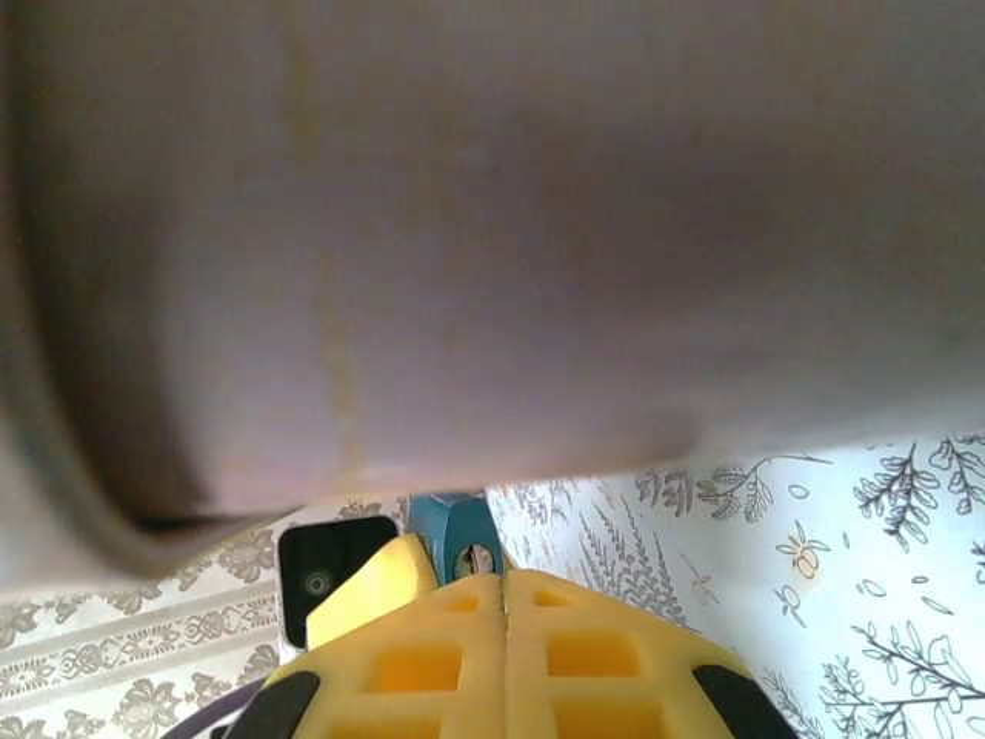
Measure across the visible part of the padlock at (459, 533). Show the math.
Physical span ≈ 1.4 cm
Edges: (425, 541), (496, 526)
Span in pixels = √((496 − 425)² + (541 − 526)²) = 73 px
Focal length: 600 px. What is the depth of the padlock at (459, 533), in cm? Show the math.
Distance = focal length × physical span / span in pixels = 600 × 1.4 / 73 = 11.5 cm
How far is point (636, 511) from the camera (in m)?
0.234
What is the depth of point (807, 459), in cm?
12.8
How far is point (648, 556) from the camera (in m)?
0.232
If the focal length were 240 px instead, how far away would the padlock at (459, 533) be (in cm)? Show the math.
Distance = focal length × physical span / span in pixels = 240 × 1.4 / 73 = 4.6 cm
